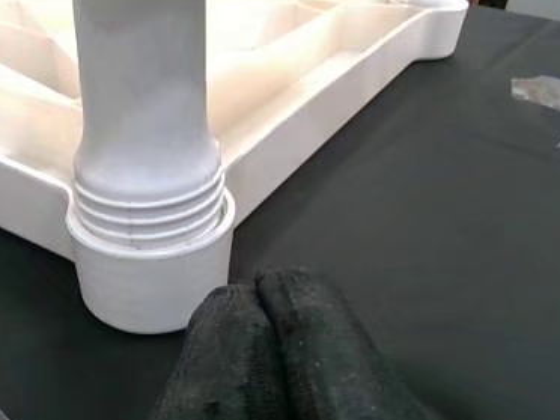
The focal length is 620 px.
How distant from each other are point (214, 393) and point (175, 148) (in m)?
0.126

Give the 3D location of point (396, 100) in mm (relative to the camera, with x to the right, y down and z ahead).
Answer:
(75, -72, 413)

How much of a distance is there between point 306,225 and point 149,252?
10.7 cm

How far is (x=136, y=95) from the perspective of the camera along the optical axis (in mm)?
170

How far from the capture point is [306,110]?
11.75 inches

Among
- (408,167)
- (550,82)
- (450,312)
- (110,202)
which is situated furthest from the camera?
(550,82)

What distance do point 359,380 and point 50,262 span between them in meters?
0.198

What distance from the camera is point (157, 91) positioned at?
0.560 feet

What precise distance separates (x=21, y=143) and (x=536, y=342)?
0.706 feet

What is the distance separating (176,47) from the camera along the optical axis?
0.168 meters

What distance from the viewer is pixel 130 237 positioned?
0.185 meters

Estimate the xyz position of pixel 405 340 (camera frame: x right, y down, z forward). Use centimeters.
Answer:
(4.4, 4.7, 22.1)

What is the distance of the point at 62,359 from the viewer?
0.196 metres

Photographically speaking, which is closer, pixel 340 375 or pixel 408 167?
pixel 340 375

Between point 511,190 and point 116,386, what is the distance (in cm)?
22.8

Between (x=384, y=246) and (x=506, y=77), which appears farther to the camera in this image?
(x=506, y=77)

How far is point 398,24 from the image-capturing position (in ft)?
1.502

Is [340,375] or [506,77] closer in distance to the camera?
[340,375]

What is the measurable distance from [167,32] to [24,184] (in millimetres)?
97

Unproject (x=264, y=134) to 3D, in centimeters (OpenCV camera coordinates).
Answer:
(-0.8, -3.2, 26.2)

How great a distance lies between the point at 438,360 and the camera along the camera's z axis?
0.216 metres

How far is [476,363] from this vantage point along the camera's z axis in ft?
0.712

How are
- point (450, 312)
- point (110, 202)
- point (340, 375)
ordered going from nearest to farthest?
1. point (340, 375)
2. point (110, 202)
3. point (450, 312)
